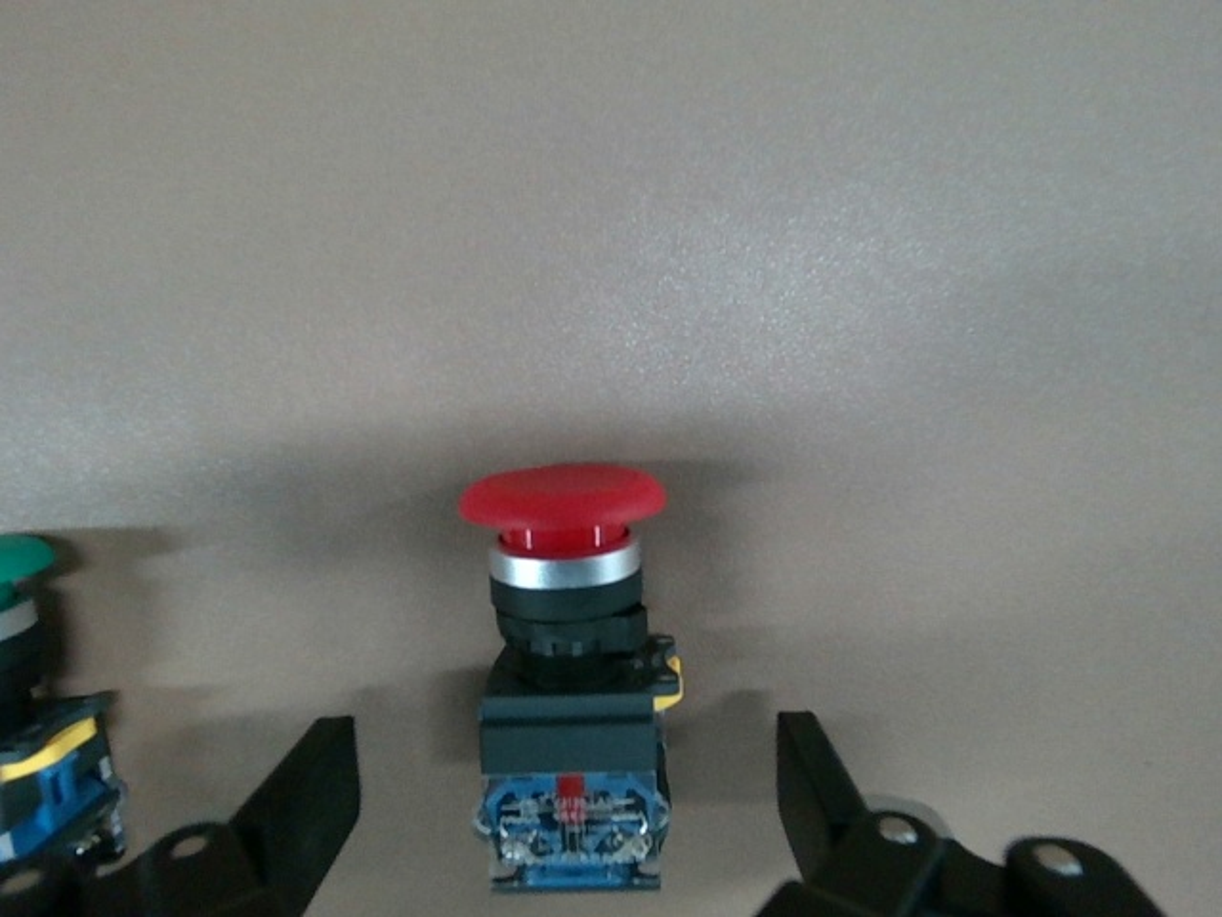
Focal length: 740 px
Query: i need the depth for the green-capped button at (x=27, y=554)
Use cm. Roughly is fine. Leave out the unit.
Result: 15
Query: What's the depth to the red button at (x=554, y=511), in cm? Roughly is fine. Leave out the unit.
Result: 14
